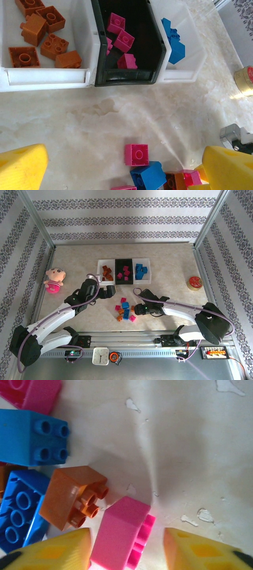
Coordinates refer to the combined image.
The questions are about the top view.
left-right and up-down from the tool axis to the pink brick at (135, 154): 17 mm right, then 114 mm down
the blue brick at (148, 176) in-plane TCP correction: 34 mm right, then 131 mm down
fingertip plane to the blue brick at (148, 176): 82 mm
